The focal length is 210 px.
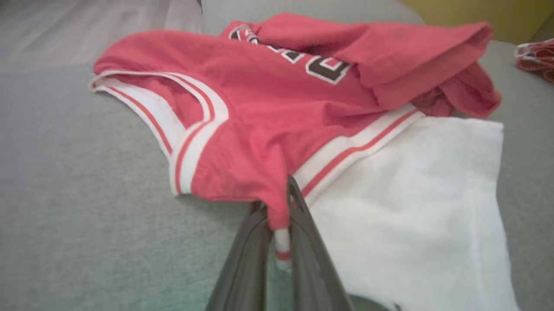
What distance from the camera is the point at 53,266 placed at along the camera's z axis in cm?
9.3

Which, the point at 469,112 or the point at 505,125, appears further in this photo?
the point at 505,125

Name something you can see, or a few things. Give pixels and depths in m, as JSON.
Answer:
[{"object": "jersey", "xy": [259, 130], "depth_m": 0.128}]

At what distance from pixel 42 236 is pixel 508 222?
0.258 meters

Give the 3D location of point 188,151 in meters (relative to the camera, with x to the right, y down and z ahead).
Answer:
(-0.050, -0.007, 0.120)

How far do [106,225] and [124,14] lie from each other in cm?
190.5

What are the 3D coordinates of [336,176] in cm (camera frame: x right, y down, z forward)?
(3.3, 0.7, 12.0)

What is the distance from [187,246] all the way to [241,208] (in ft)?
0.106

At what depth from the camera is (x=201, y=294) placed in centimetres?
9.1

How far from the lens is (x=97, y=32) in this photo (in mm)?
1168

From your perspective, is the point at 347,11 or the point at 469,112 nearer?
the point at 469,112

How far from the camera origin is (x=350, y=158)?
12.4cm

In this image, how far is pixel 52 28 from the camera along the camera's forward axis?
1.197 meters

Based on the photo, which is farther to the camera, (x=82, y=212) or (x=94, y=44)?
(x=94, y=44)

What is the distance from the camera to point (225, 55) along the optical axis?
17.0 cm

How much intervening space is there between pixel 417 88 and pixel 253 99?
112 mm

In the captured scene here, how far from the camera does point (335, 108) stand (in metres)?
0.143

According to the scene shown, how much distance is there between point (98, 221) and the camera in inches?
4.23
